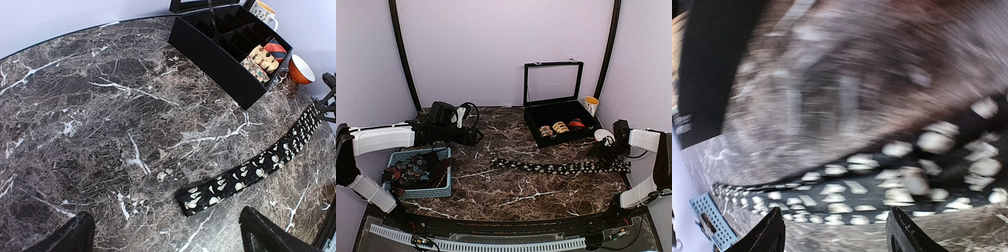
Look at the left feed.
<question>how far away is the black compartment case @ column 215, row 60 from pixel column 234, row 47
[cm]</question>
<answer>8.4 cm.</answer>
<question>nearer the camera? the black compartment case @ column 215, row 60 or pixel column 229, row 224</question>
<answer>Pixel column 229, row 224.</answer>
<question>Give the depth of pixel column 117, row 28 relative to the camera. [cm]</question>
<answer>38.8 cm.</answer>
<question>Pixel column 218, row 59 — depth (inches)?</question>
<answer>13.2 in.</answer>
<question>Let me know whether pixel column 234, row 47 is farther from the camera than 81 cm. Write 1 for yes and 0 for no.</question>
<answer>0</answer>
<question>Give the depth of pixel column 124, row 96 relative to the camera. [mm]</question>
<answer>306 mm.</answer>
